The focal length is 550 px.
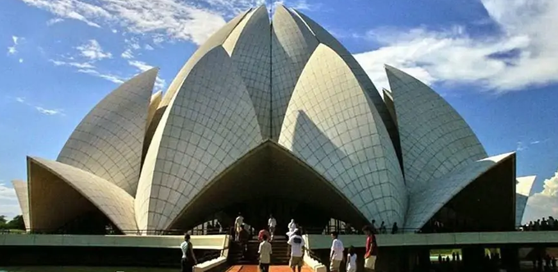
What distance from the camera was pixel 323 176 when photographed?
2540 centimetres

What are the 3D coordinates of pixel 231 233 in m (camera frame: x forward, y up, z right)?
(22.91, -4.08, -1.97)

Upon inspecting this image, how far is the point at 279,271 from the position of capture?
1523cm

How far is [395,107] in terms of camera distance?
31.9m

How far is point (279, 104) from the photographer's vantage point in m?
34.4

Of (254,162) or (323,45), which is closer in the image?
(254,162)

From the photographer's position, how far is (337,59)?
30752 millimetres

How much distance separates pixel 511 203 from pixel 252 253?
1680 centimetres

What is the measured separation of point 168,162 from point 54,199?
8.06 meters

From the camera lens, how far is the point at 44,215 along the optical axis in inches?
1165

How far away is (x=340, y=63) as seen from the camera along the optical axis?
30408mm

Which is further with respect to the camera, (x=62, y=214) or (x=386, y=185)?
(x=62, y=214)

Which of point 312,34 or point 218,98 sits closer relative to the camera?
point 218,98

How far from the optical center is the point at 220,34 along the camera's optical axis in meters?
40.1

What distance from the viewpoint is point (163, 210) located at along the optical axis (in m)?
24.5

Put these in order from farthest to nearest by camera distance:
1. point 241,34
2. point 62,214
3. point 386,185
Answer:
point 241,34
point 62,214
point 386,185

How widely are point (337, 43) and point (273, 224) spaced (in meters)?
22.9

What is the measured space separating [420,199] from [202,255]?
11.4 meters

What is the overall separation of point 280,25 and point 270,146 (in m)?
17.3

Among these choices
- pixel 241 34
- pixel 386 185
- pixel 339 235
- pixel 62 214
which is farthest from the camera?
pixel 241 34

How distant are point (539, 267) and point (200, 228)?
1896 centimetres

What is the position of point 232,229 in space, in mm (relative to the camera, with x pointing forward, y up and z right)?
(23413, -3973, -1989)

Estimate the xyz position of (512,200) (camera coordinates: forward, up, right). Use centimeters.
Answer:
(2954, -343, 1240)
